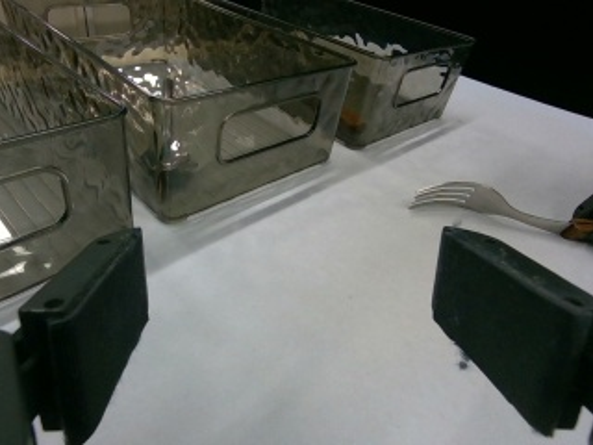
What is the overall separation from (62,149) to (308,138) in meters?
0.165

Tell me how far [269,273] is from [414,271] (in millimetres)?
84

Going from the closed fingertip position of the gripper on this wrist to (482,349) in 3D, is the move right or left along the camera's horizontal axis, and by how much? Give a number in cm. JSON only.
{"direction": "right", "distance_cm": 4.0}

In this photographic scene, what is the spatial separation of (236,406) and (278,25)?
0.306 m

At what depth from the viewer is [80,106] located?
0.201 meters

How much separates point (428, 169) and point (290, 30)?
16.3 centimetres

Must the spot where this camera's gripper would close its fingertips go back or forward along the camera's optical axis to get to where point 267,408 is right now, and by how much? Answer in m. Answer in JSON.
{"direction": "forward", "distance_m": 0.043}

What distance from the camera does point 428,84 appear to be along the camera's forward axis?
1.212 feet

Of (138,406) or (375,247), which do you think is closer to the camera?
(138,406)

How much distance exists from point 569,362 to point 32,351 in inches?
3.48

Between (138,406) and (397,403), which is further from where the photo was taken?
(397,403)

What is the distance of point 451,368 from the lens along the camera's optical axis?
188 millimetres

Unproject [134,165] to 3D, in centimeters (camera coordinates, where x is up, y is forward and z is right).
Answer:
(3.3, 22.7, -9.5)

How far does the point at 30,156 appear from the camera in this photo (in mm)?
144

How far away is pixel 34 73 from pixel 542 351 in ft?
0.918

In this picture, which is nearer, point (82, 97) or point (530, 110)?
point (82, 97)

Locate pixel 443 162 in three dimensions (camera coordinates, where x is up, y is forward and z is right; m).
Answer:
(0.051, 0.353, 0.124)

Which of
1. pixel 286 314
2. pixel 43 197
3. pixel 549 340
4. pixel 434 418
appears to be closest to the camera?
pixel 549 340

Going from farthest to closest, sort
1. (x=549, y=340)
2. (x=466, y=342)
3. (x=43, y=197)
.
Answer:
(x=43, y=197)
(x=466, y=342)
(x=549, y=340)

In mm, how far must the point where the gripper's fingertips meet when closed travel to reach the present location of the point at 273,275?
103

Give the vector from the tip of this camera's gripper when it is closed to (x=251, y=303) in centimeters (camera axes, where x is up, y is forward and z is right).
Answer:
(-3.2, 8.3, -2.2)

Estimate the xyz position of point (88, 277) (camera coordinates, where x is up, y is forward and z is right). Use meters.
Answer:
(-0.010, 0.072, -0.039)

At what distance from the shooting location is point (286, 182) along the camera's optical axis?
287mm

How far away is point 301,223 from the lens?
0.832 ft

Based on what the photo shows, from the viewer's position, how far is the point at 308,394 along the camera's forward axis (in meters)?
0.165

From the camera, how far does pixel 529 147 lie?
40.3 cm

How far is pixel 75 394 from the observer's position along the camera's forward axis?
0.064 metres
